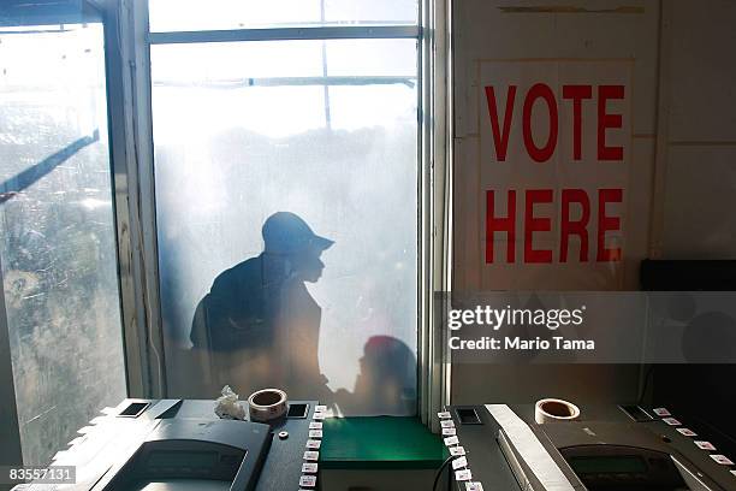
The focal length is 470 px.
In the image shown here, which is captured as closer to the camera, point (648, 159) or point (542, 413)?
point (542, 413)

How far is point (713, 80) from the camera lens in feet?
4.92

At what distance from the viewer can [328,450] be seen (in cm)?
158

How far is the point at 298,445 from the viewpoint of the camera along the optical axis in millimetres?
1001

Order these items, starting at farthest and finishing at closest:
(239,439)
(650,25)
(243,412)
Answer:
1. (650,25)
2. (243,412)
3. (239,439)

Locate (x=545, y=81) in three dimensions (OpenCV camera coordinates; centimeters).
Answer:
(57, -53, 150)

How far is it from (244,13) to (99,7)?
482 millimetres

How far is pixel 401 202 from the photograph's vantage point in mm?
1700

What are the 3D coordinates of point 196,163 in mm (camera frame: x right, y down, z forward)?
(-624, -300, 1694)

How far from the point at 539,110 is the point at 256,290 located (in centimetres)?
117

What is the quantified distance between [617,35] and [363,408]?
1563mm

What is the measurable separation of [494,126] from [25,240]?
1.43 meters

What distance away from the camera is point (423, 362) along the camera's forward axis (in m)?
1.71

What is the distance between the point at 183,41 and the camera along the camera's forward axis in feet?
5.42

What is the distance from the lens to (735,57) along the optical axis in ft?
4.90

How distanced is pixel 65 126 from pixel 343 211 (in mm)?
930

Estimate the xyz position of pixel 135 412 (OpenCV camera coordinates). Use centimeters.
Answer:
(-57, 41, 113)

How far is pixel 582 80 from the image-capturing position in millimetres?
1503

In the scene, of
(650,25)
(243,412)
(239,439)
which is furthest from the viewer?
(650,25)

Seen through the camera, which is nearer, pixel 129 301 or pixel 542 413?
pixel 542 413

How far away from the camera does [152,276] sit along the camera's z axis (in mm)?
1724

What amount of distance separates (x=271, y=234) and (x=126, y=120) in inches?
24.8

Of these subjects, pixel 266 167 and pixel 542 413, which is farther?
pixel 266 167
